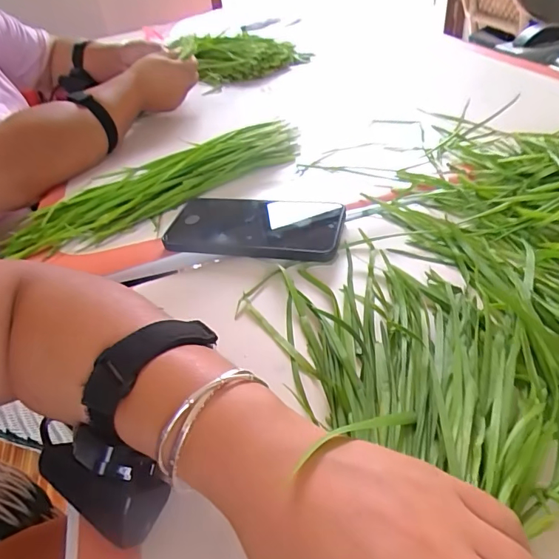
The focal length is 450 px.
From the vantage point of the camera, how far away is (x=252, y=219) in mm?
425

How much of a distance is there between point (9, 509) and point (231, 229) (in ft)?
1.105

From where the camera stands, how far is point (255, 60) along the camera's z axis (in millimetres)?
795

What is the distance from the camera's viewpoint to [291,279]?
0.374 metres

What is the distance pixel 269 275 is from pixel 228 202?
0.113m

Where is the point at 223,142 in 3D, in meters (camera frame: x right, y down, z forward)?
(-0.062, -0.152, 0.495)

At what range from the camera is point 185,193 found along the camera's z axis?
1.585 ft

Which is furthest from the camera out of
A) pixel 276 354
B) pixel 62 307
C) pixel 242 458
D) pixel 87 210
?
pixel 87 210

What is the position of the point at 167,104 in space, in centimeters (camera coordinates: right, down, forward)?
(-17.0, -26.5, 67.8)

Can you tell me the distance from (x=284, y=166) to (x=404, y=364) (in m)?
0.318

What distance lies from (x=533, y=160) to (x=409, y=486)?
395 millimetres

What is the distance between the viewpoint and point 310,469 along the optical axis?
0.178m

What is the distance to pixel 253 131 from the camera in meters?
0.521

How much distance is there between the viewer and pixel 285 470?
0.589 feet

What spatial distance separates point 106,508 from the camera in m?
0.223

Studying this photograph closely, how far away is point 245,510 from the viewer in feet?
0.577

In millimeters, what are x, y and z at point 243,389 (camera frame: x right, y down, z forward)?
(-17, 52, 213)

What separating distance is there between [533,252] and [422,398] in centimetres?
18.4

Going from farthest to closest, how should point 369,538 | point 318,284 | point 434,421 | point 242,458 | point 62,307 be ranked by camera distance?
point 318,284, point 62,307, point 434,421, point 242,458, point 369,538

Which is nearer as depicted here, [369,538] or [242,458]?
[369,538]

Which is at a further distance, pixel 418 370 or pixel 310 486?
pixel 418 370

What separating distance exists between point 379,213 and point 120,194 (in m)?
0.269
